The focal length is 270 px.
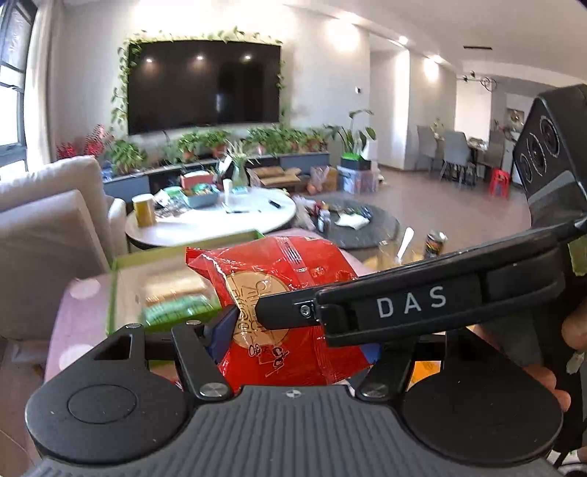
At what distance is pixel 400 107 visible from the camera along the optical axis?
3755mm

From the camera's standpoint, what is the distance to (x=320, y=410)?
5.4cm

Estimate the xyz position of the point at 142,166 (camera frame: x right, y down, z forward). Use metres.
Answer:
(-1.330, -0.703, 2.103)

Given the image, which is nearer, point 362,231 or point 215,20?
point 362,231

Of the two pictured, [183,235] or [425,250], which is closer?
[425,250]

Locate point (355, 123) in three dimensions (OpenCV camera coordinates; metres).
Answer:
(0.777, -1.519, 3.142)

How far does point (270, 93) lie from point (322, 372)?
9.689 feet

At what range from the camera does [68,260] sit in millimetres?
481

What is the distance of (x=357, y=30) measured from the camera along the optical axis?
8.959 feet

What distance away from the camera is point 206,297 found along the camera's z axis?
1.167ft

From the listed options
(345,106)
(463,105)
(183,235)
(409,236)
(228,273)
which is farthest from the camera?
(463,105)

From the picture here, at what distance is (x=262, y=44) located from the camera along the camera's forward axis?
226.4cm

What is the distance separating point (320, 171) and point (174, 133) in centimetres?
152.8

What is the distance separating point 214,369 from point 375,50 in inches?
176.63

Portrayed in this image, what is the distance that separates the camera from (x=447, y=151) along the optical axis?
3510 millimetres

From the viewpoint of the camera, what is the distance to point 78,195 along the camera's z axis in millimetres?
449

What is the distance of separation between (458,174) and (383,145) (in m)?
1.431

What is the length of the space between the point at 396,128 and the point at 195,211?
3.945 m

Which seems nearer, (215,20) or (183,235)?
(183,235)

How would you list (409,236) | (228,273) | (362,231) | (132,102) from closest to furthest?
1. (228,273)
2. (409,236)
3. (362,231)
4. (132,102)

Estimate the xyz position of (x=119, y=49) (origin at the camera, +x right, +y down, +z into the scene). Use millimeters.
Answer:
(-1538, -1739, 1594)

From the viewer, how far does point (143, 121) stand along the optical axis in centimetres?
202.8

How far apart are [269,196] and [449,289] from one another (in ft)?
4.137
